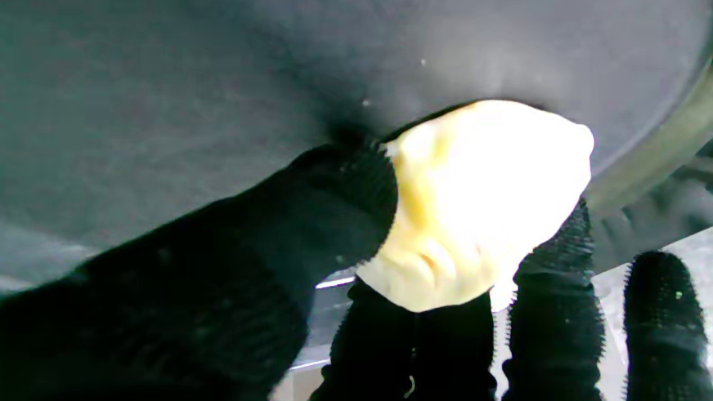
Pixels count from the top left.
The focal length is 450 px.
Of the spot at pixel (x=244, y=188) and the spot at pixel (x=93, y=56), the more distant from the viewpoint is the spot at pixel (x=244, y=188).
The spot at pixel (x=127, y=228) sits 12 cm from the camera.
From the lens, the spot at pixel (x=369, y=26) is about 7 cm away.
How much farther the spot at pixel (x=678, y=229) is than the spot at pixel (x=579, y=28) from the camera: 6 cm.
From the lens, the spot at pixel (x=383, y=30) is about 7 cm away.
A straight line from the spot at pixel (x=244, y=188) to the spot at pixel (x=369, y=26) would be 6 cm long.
